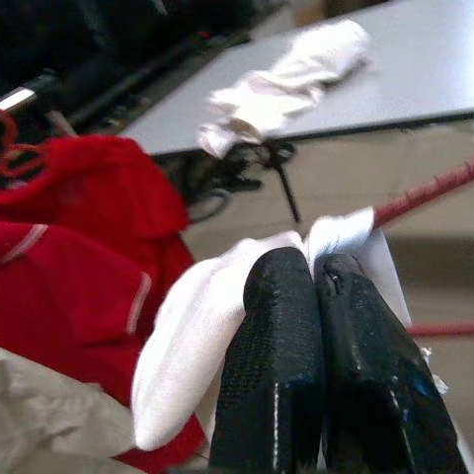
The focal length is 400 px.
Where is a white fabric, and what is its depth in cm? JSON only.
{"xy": [256, 108], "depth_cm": 64.8}
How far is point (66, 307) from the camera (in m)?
0.600
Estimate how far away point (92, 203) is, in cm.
68.8
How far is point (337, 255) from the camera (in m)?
0.090
